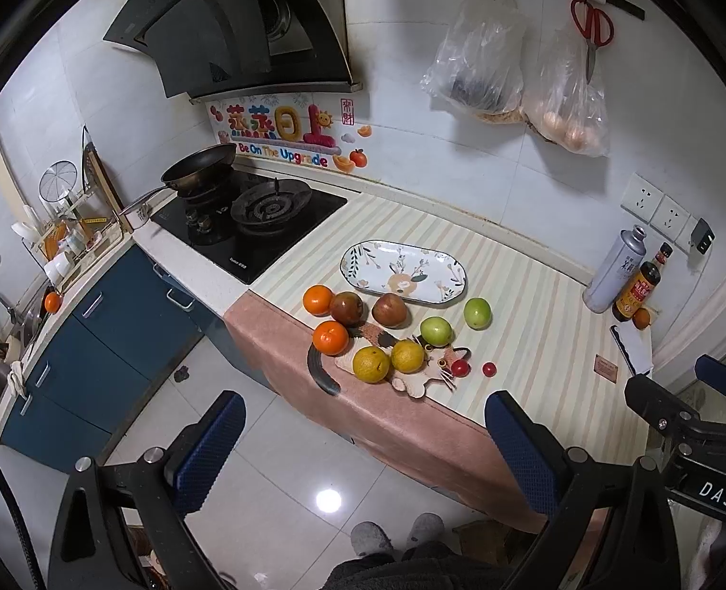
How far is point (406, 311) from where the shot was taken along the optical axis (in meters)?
0.556

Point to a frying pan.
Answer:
(200,166)

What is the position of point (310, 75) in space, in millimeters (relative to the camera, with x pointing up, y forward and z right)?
(560, 584, -132)

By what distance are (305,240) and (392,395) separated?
466mm

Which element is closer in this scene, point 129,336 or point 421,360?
point 421,360

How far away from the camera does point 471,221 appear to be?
2.447ft

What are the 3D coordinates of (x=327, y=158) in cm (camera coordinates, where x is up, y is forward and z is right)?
(45.2, 88.9, -11.7)

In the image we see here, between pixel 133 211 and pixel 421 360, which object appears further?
pixel 133 211

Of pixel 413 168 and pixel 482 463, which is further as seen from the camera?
pixel 413 168

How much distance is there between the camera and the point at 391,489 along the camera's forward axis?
3.282ft

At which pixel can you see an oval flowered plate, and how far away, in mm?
(403, 271), 667 mm

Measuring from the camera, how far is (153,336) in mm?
1165

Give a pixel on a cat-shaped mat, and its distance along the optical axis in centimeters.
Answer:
(411, 386), 49.9 centimeters

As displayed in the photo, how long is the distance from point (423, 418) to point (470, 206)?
0.557 meters

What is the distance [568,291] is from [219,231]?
1010 millimetres

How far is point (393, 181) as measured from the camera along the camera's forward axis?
0.818 meters

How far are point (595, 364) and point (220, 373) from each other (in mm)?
1560

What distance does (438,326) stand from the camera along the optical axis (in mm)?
521

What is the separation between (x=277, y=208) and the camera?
0.829m

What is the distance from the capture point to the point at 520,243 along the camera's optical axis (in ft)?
2.274
